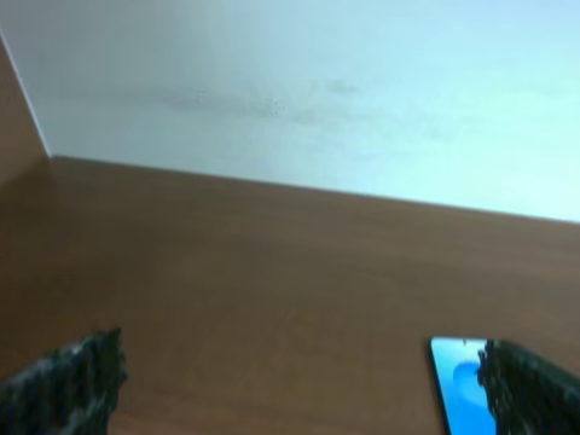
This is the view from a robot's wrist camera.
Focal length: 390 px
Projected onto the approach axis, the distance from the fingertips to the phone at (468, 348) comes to 0.225 meters.
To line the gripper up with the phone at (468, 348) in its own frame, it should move 0.160 meters right and 0.218 meters down.
